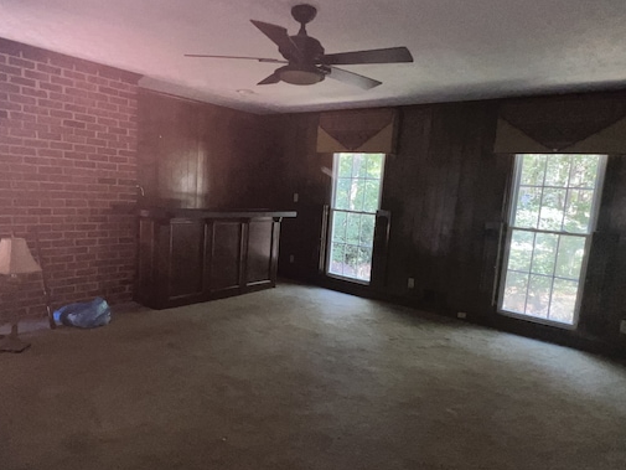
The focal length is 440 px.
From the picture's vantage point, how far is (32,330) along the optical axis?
3.78 m

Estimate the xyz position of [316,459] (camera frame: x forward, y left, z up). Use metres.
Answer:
(2.22, -0.02, -1.16)

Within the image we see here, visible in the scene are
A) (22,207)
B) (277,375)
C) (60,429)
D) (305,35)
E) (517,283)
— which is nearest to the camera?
(60,429)

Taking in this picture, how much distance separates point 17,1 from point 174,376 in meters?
2.65

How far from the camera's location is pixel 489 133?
4.85 meters

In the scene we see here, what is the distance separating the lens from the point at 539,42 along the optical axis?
3.05 m

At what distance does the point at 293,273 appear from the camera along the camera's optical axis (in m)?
6.71

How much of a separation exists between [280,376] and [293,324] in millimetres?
1280

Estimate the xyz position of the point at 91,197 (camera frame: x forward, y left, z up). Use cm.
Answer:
(445, 224, 37)

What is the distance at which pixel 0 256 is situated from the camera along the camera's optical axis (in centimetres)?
333

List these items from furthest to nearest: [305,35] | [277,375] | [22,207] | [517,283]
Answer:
[517,283] > [22,207] > [277,375] > [305,35]

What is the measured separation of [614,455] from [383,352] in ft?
5.80

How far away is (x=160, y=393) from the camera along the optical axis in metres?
2.79

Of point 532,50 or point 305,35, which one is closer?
point 305,35

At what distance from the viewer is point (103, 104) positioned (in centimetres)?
446

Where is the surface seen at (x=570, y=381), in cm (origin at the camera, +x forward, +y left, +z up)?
(348, -205, -117)

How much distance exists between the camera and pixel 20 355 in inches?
127

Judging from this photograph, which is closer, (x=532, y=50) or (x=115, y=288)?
(x=532, y=50)

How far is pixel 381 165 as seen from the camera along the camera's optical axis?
18.9 feet

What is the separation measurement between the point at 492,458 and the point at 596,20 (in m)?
2.54

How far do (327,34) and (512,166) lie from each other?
263cm

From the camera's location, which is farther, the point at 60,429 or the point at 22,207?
the point at 22,207

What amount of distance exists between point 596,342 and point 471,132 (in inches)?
98.4
